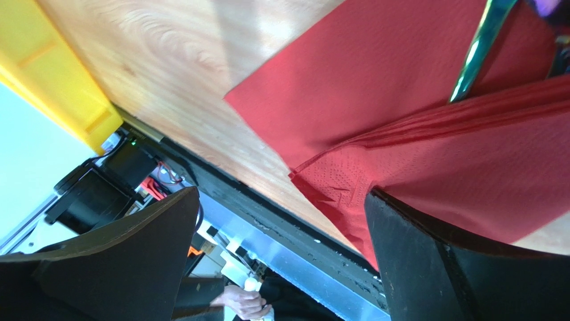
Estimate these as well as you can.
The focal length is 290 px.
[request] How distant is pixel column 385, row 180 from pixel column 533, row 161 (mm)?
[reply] 60 millimeters
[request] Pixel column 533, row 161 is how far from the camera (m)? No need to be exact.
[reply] 0.10 meters
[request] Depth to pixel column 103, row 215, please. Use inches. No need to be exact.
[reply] 15 inches
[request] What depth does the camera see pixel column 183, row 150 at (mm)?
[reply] 383 millimeters
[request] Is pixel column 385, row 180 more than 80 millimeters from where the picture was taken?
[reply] yep
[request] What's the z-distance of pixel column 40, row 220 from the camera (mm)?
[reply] 359 millimeters
